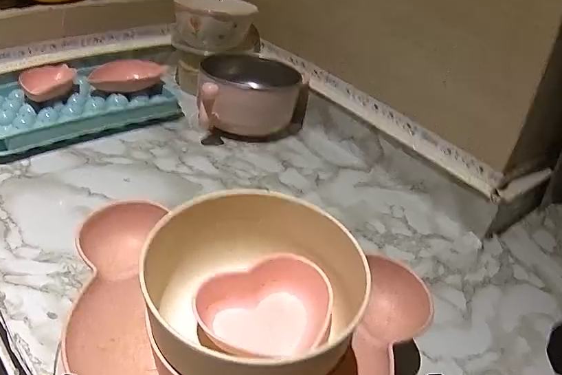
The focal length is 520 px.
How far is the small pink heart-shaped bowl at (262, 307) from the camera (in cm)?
28.3
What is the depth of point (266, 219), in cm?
29.5
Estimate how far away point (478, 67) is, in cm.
45.7
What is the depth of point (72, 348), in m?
0.29
